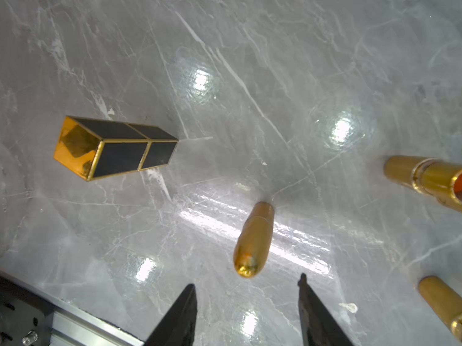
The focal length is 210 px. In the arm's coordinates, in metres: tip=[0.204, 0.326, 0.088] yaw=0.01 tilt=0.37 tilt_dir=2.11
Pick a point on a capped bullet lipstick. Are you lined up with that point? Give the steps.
Capped bullet lipstick: at (252, 239)
Where the gripper would land: (266, 230)
Gap right in the image: about -0.001 m
Gap up in the image: about 0.019 m, ignoring height (the point only appears below the landing spot because of the viewpoint)
Image right, in the arm's axes = (cos(yaw), sin(yaw)) = (cos(0.01), sin(0.01)) = (1.000, 0.010)
Image up, in the arm's axes = (-sin(yaw), cos(yaw)) = (-0.010, 1.000)
Move = gap right * image right + gap up * image up = -0.001 * (1.000, 0.010) + 0.019 * (-0.010, 1.000) = (-0.001, 0.019) m
New position = tip + move = (0.204, 0.326) + (-0.001, 0.019) = (0.203, 0.345) m
Distance to move = sqrt((-0.001)^2 + 0.019^2) = 0.019 m
Lined up (within 0.02 m)? 0.019 < 0.02, so yes
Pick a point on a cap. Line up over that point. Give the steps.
Cap: at (118, 155)
Where the gripper would land: (266, 230)
Gap right in the image: about -0.076 m
Gap up in the image: about 0.059 m
Image right, in the arm's axes = (cos(yaw), sin(yaw)) = (cos(0.01), sin(0.01)) = (1.000, 0.010)
Image up, in the arm's axes = (-sin(yaw), cos(yaw)) = (-0.010, 1.000)
Move = gap right * image right + gap up * image up = -0.076 * (1.000, 0.010) + 0.059 * (-0.010, 1.000) = (-0.077, 0.058) m
New position = tip + move = (0.204, 0.326) + (-0.077, 0.058) = (0.127, 0.384) m
Distance to move = sqrt((-0.077)^2 + 0.058^2) = 0.096 m
Lined up already (within 0.02 m)? 0.096 >= 0.02, so no
